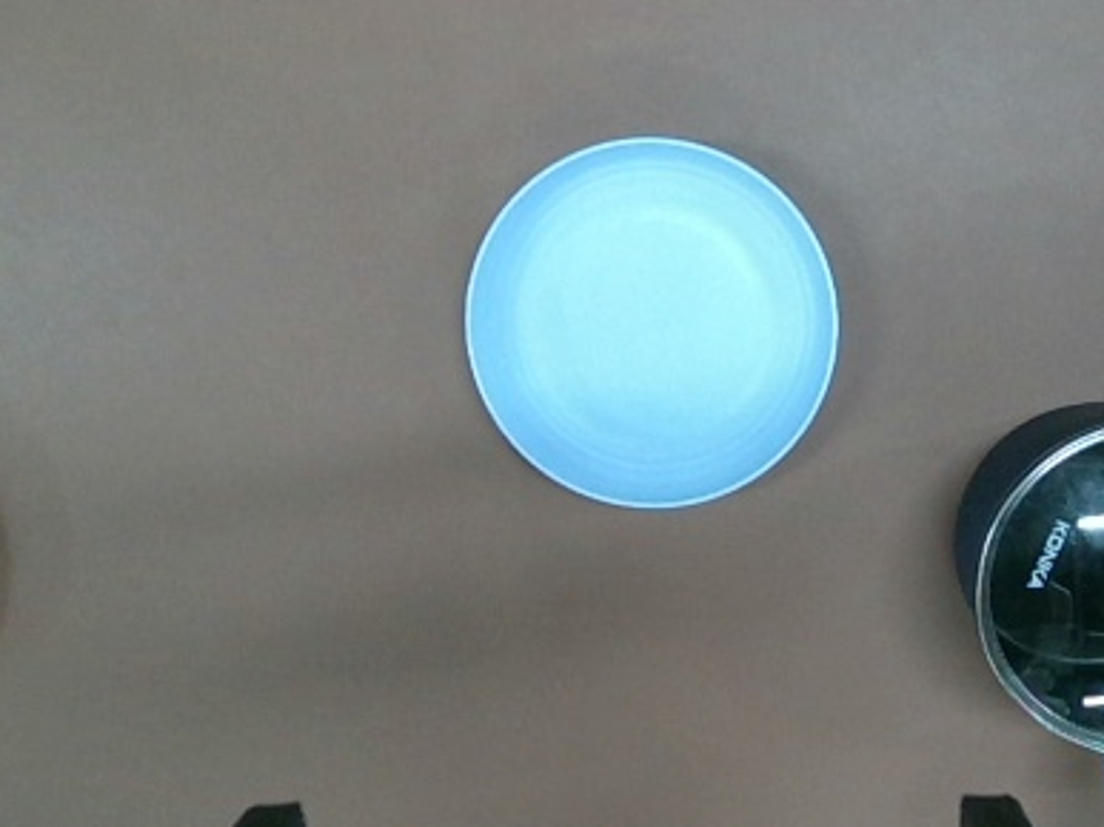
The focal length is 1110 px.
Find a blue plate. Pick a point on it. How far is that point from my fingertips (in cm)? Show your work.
Where the fingertips would meet: pixel (636, 819), depth ≈ 16.4 cm
Blue plate: pixel (648, 323), depth ≈ 61.2 cm
Ahead = object depth − fingertip depth = 61.2 − 16.4 = 44.8 cm
Right of the fingertips ≈ -2.2 cm
Down from the fingertips ≈ -11.2 cm
Distance = √(ahead² + right² + down²) = √(44.8² + (-2.2)² + (-11.2)²) = 46.2 cm
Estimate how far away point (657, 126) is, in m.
0.600
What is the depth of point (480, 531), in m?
0.635
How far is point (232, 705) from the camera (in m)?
0.654
